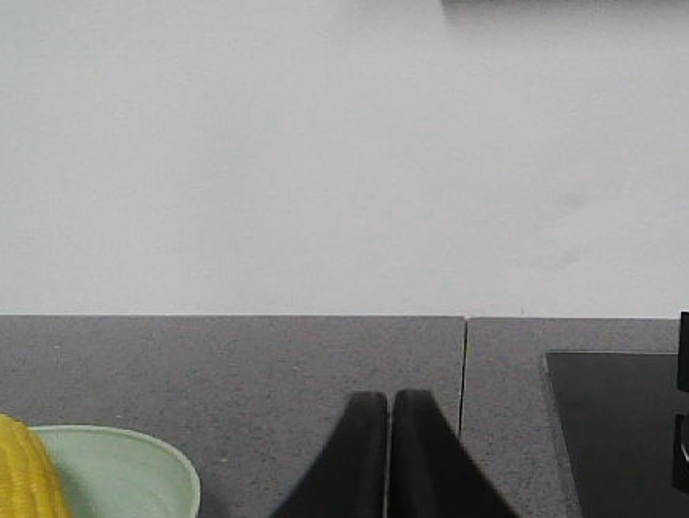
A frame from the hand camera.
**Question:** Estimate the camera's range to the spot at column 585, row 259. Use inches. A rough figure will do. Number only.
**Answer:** 25

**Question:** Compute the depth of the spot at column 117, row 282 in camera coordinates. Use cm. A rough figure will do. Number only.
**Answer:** 73

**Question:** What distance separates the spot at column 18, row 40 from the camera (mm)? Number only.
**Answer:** 685

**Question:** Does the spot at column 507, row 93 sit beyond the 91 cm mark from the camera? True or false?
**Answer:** False

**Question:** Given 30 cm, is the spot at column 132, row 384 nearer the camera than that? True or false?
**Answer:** False

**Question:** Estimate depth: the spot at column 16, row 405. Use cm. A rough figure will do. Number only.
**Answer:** 53

